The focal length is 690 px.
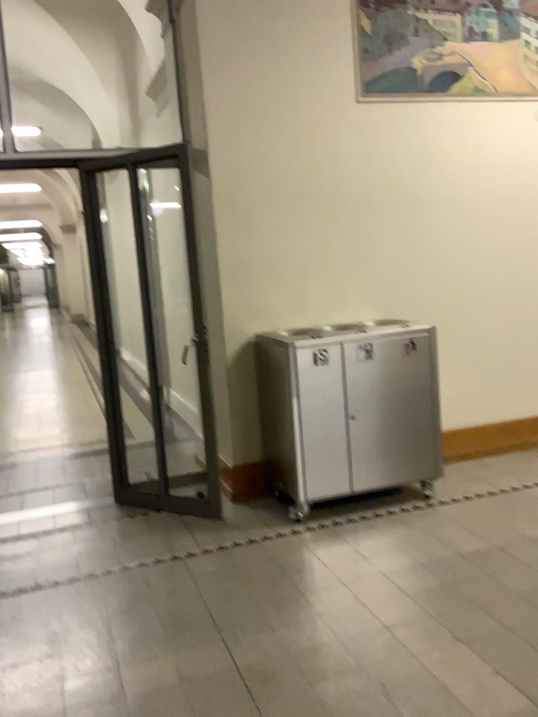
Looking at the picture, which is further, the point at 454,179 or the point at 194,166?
the point at 454,179

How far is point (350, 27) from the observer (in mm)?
4177

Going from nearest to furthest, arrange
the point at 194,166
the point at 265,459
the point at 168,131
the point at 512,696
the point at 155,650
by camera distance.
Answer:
1. the point at 512,696
2. the point at 155,650
3. the point at 194,166
4. the point at 265,459
5. the point at 168,131

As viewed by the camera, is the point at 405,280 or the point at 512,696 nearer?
the point at 512,696

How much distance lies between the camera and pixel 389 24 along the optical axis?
4.25m

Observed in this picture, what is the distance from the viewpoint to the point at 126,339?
4304mm

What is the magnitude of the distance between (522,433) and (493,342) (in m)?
0.68

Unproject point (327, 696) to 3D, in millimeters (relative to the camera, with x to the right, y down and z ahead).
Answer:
(192, 1108, 2305)

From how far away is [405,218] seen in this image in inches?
175

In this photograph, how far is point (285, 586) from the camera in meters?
3.12

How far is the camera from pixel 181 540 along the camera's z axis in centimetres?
372

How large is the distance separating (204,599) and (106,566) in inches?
25.9

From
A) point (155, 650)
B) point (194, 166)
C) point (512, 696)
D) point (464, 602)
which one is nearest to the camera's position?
point (512, 696)

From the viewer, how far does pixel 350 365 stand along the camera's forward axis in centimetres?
377

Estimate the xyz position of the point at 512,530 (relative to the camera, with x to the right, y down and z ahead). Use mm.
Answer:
(1225, 865, 3517)

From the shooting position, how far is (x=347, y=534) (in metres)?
3.64

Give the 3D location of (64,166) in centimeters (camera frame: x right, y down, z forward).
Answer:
(-121, -113, 405)

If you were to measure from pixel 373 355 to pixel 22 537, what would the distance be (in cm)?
221

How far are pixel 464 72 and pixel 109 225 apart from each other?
249 centimetres

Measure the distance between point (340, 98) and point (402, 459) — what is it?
220 cm

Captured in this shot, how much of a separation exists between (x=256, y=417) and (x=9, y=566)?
160 centimetres

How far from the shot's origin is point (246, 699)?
91.5 inches

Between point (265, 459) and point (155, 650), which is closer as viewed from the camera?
point (155, 650)
